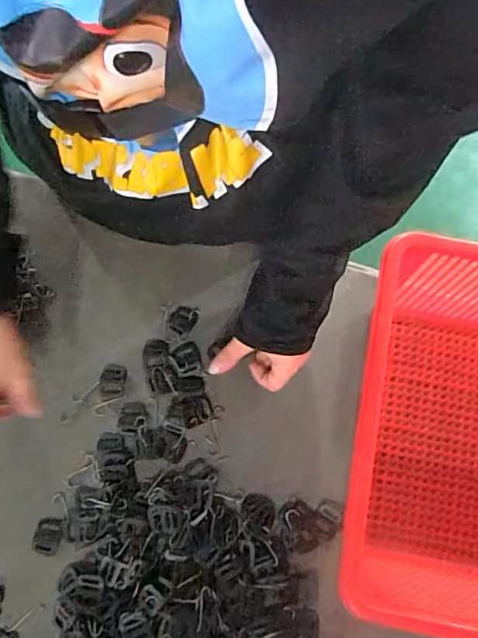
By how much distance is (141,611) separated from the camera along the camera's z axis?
0.44 meters

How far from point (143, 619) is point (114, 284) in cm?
31.9

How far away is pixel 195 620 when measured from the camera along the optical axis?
44.3cm

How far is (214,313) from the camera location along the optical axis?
522 mm

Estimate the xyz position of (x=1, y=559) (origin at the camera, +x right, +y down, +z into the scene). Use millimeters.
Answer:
(-227, 230, 465)

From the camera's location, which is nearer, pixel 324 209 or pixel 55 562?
pixel 324 209

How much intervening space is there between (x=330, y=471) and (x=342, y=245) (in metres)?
0.23

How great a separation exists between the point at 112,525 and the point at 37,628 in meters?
0.11

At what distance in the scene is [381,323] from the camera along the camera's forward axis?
417mm

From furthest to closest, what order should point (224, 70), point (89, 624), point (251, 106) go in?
point (89, 624) > point (251, 106) > point (224, 70)

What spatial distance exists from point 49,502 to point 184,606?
0.16 meters

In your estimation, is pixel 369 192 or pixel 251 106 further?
pixel 369 192

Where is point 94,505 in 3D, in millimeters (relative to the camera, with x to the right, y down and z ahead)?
(-140, 181, 479)

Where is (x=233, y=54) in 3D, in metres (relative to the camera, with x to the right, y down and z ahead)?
(-0.003, -0.099, 0.191)

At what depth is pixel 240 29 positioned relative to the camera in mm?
177

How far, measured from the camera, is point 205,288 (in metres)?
0.52

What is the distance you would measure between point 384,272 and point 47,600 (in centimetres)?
42.3

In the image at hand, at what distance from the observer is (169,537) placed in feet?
1.54

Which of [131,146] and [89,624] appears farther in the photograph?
[89,624]

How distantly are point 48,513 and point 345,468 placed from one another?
29.3 cm

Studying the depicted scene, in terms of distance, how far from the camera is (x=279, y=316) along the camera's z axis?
452mm

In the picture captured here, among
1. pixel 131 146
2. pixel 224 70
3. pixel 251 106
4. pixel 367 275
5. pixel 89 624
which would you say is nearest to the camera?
pixel 224 70

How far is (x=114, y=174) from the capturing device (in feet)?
1.18
